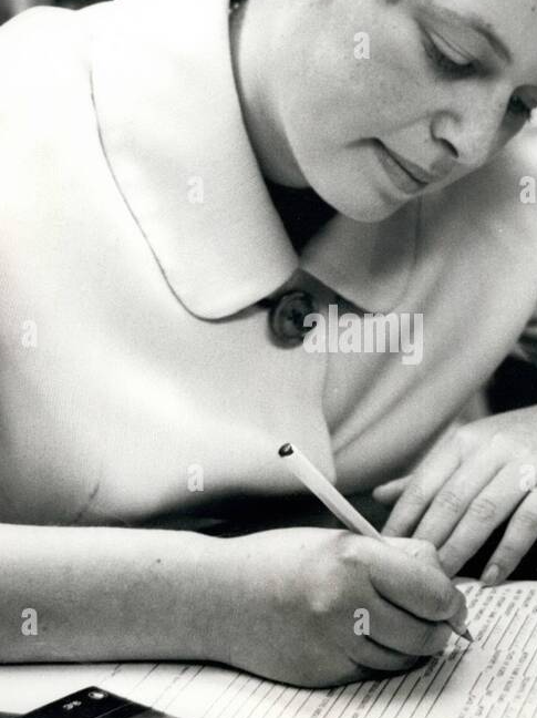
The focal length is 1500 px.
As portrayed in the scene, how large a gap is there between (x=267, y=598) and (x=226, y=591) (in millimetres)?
31

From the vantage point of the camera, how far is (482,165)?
1347 millimetres

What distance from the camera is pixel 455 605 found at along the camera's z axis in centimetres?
99

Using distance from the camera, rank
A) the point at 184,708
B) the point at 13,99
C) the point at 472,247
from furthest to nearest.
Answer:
the point at 472,247 → the point at 13,99 → the point at 184,708

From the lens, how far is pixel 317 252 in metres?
1.27

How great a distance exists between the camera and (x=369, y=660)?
0.98m

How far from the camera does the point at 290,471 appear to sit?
1223mm

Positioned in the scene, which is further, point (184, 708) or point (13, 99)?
point (13, 99)

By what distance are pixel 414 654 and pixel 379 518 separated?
279 mm

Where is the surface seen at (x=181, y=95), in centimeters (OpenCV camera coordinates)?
(-7, -21, 119)

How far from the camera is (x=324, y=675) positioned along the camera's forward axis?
981 mm

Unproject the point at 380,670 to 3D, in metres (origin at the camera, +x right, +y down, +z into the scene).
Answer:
(0.07, 0.21, 0.99)

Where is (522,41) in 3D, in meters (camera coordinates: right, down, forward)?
(0.18, -0.23, 1.07)

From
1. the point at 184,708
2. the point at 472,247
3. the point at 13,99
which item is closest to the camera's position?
the point at 184,708

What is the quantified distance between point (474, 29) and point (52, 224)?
35 centimetres

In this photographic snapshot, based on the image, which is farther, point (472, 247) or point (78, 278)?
point (472, 247)

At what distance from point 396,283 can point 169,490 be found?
0.28m

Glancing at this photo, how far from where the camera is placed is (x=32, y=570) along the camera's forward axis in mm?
1035

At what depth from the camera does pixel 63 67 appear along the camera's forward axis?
119 cm

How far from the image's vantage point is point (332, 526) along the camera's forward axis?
48.1 inches

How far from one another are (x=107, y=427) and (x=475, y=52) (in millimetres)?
402

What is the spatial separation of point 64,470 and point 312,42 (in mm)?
383

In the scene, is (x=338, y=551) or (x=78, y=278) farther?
(x=78, y=278)
